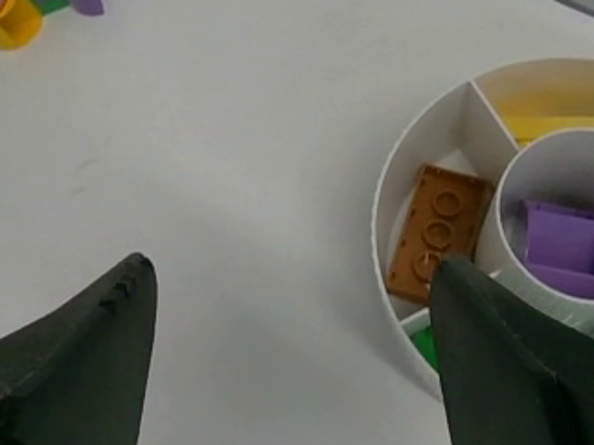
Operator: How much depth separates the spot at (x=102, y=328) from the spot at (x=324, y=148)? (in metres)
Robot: 0.280
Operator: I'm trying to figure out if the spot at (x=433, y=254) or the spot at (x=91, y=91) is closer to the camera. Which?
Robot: spot at (x=433, y=254)
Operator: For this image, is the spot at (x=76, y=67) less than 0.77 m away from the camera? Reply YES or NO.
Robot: YES
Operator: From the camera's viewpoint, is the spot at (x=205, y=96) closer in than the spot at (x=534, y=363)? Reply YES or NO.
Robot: NO
